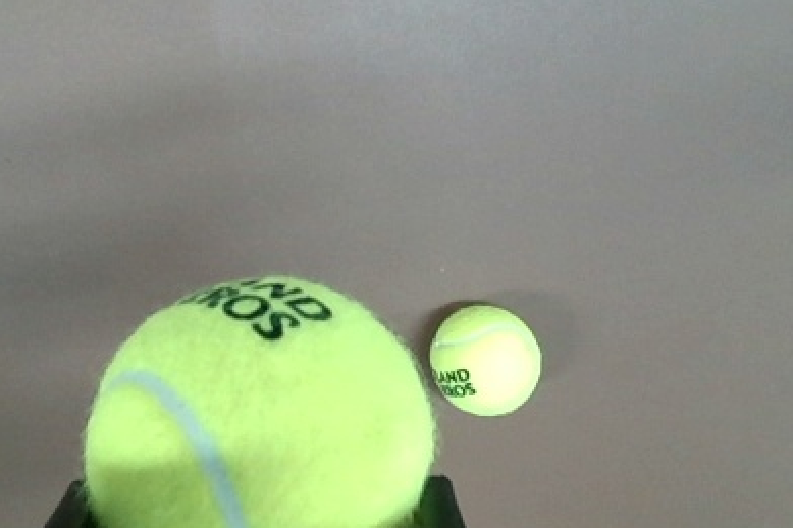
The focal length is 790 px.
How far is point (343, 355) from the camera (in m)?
0.141
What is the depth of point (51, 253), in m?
0.504
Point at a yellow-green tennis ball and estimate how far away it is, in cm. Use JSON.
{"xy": [259, 433], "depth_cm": 12.9}
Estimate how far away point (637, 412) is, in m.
0.535
